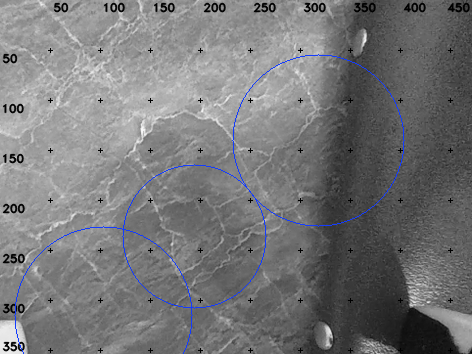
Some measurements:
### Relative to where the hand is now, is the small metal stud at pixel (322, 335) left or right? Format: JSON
{"estimate": "right"}

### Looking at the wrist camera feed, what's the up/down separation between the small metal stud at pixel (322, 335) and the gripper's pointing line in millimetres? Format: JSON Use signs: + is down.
{"down_mm": 3}

